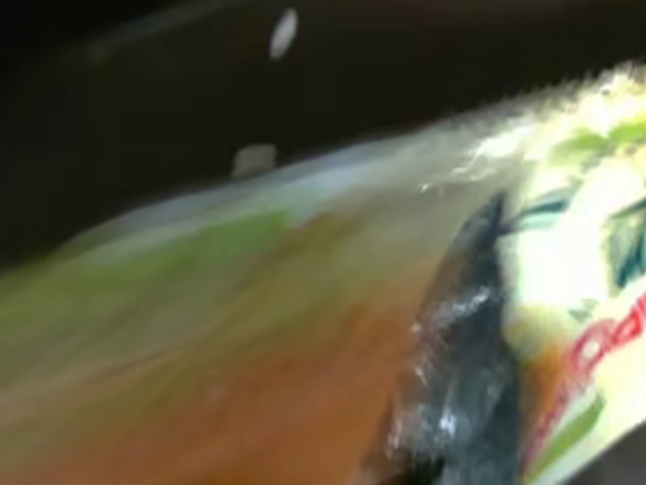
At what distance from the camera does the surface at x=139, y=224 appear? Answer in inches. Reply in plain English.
In this image, the depth of the surface at x=139, y=224 is roughly 4.3 in.

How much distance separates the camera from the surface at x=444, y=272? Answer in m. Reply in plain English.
Looking through the camera, the surface at x=444, y=272 is about 0.104 m away.

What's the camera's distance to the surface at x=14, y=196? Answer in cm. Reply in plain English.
The distance from the camera to the surface at x=14, y=196 is 11.0 cm.

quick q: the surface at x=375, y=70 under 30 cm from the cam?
Yes

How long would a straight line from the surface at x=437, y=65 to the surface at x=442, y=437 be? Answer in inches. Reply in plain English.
The actual distance between the surface at x=437, y=65 and the surface at x=442, y=437 is close to 2.2 in.

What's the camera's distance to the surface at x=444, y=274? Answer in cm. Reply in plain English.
The z-distance from the camera to the surface at x=444, y=274 is 10.4 cm.

